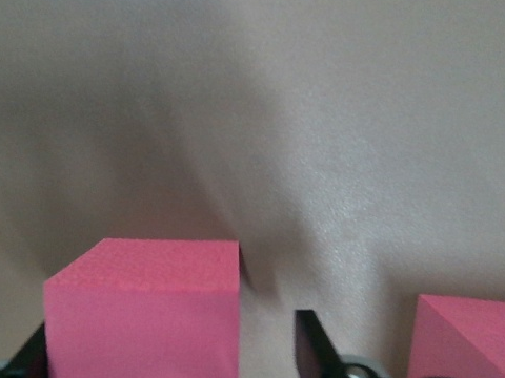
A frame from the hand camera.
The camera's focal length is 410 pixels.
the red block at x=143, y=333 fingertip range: 49 millimeters
